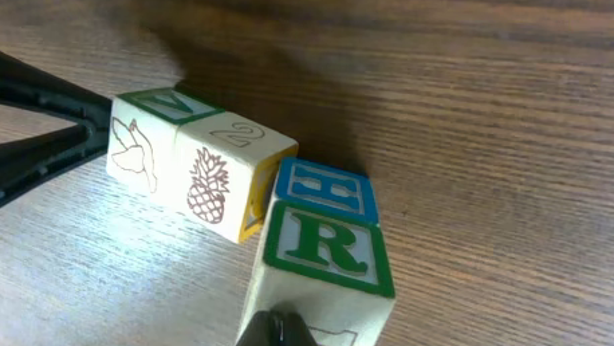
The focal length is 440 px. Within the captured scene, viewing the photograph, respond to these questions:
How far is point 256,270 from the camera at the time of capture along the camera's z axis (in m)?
0.101

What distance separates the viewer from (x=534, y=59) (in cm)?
11.7

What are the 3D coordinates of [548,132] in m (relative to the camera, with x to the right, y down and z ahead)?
(0.064, -0.011, 0.121)

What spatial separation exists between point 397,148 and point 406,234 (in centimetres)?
2.9

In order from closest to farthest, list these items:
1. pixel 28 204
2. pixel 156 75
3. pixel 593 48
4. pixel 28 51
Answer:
pixel 593 48 → pixel 156 75 → pixel 28 51 → pixel 28 204

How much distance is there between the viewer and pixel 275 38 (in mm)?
147

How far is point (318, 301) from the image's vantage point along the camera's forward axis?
0.097 m

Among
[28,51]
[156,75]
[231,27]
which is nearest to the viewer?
[231,27]

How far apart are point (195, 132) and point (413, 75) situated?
0.225ft

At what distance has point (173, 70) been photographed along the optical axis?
16.9 cm

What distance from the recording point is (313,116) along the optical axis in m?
0.148

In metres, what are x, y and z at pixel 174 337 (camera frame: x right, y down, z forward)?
(-0.066, 0.082, 0.213)

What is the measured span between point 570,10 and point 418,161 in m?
0.054

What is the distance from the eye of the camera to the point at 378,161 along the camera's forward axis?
0.469 ft

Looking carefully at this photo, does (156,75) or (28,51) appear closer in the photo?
(156,75)

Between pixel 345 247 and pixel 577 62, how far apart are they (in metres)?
0.075

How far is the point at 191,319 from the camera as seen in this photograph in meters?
0.204

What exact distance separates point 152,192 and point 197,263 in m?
0.056

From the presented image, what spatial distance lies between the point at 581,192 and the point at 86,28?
0.193 m

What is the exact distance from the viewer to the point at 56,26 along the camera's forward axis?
19.1cm

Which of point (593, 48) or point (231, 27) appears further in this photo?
point (231, 27)

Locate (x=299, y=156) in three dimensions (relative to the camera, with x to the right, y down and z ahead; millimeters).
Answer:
(-3, -6, 155)

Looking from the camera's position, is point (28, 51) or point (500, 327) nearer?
point (500, 327)
